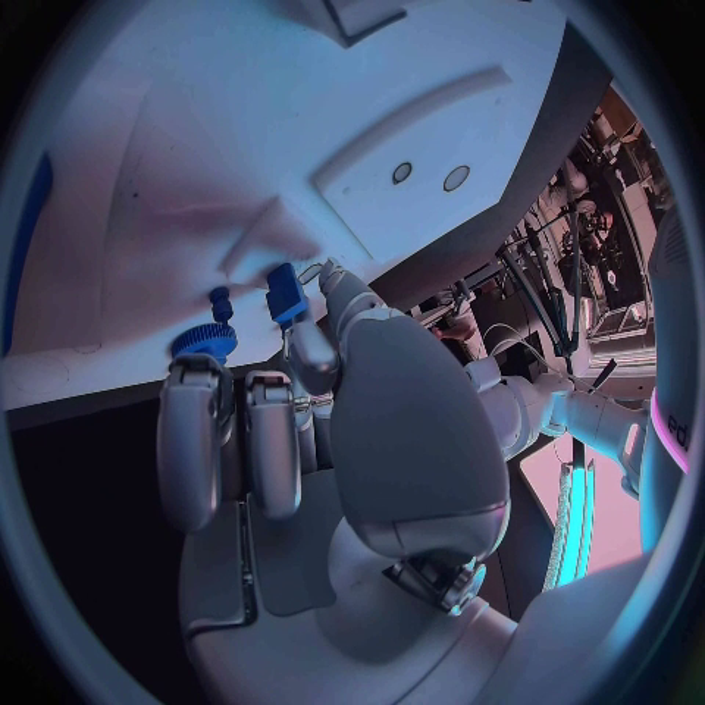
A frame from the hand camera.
> I'd like to know the distance between the point at (384, 144) and the point at (316, 165). Give it in mm. Return JSON.
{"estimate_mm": 31}
> I'd like to know the distance between the point at (353, 154) and the point at (234, 272). Give it in mm. Return JSON.
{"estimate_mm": 79}
> I'd like to know the distance between the point at (394, 178) and the point at (287, 163). Give it in mm. Return JSON.
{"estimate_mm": 56}
